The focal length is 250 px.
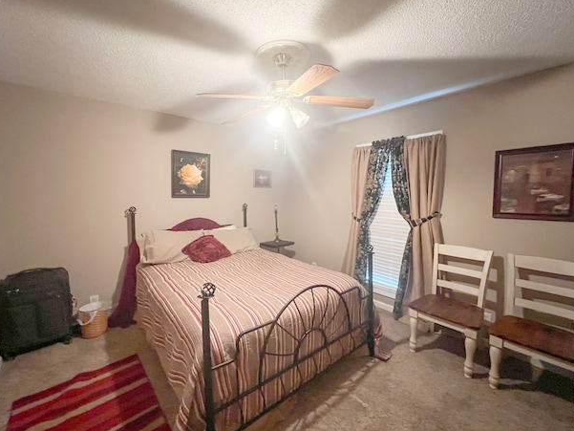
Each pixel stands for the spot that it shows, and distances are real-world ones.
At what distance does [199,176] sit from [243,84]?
61.8 inches

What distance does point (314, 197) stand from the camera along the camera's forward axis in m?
4.08

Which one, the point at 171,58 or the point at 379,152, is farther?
the point at 379,152

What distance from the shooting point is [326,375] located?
209cm

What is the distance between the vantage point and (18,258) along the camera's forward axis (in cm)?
237

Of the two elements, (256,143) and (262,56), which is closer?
(262,56)

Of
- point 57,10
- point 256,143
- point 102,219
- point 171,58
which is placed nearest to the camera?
point 57,10

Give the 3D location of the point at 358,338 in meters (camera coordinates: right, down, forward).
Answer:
(0.62, 1.07, 2.25)

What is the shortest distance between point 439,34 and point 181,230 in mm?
3199

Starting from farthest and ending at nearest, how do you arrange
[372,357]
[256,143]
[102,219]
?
[256,143]
[102,219]
[372,357]

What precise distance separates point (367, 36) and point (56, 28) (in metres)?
1.98

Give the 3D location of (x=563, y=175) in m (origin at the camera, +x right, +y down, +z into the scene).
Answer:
(2.21, -0.33, 2.08)

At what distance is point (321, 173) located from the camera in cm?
394

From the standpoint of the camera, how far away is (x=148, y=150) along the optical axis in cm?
307

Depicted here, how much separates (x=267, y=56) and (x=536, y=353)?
2.77m

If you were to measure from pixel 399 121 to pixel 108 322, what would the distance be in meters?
4.02

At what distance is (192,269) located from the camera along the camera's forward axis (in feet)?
8.39

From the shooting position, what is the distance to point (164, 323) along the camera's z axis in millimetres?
1795

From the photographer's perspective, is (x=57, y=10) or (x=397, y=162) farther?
(x=397, y=162)

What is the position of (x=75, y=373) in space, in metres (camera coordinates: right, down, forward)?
(-1.72, 1.28, 2.04)

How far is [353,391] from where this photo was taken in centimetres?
192

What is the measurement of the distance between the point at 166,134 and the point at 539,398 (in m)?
4.30

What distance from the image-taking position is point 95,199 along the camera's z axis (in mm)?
2744
